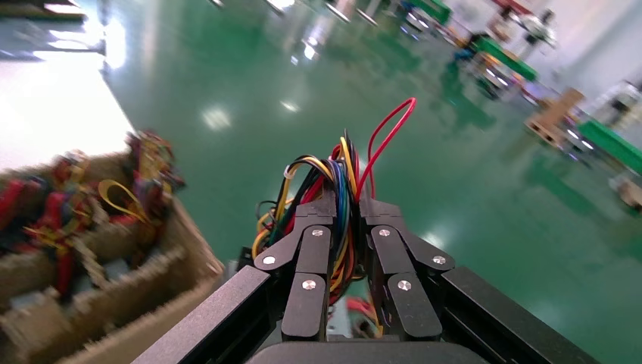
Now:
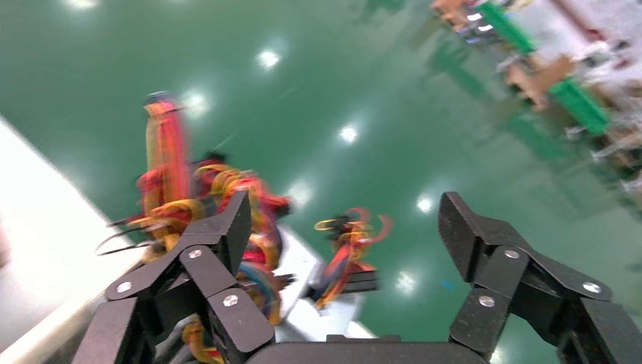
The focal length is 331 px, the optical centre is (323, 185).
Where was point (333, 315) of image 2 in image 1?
out of view
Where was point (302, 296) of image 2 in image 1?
out of view
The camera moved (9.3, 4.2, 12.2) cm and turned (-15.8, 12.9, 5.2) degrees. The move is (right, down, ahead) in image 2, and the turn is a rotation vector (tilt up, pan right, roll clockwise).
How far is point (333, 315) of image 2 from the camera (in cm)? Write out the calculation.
In image 1: out of view, so can't triangulate
Depth ≈ 33.7 cm
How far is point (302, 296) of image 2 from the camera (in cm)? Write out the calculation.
In image 1: out of view, so can't triangulate
Depth ≈ 33.6 cm
